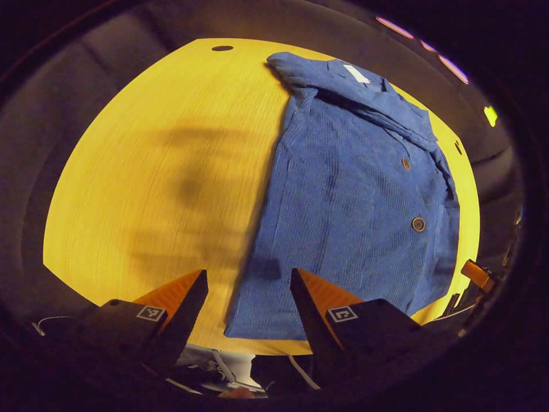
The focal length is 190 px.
### Judge whether the yellow wooden table at [157, 172] lies more than 8cm away from the camera. (yes/no)
Yes.

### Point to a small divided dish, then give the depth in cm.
Small divided dish not visible.

### distance from camera to the blue button-up shirt at [357, 189]?
19.3cm.

### What depth would a depth sensor at the camera report for the surface at [255, 253]?
16.0cm.

